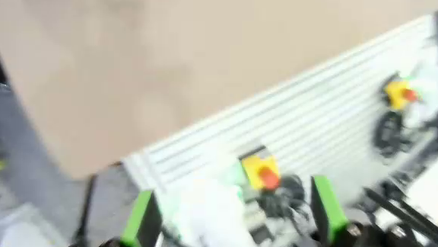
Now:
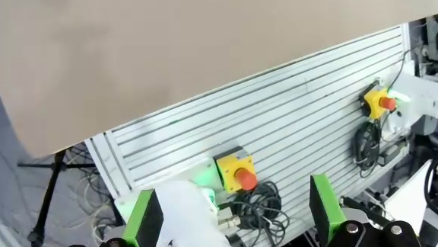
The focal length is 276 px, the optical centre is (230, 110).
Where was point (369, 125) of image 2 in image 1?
[391, 114]
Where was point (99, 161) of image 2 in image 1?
[134, 169]
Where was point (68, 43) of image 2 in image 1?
[93, 81]
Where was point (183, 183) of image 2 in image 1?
[211, 182]
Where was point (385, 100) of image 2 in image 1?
[405, 91]
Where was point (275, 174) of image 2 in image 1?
[299, 166]
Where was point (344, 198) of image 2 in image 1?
[364, 188]
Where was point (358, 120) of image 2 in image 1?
[381, 110]
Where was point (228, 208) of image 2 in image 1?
[255, 202]
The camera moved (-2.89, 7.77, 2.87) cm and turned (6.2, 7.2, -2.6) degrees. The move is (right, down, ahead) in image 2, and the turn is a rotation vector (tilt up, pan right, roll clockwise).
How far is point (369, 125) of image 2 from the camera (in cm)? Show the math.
Same point in image 1: (391, 114)
Lens distortion: too large to triangulate
Depth: about 81.6 cm
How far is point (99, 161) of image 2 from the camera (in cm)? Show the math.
Same point in image 1: (134, 169)
Lens distortion: too large to triangulate
Depth: about 51.8 cm
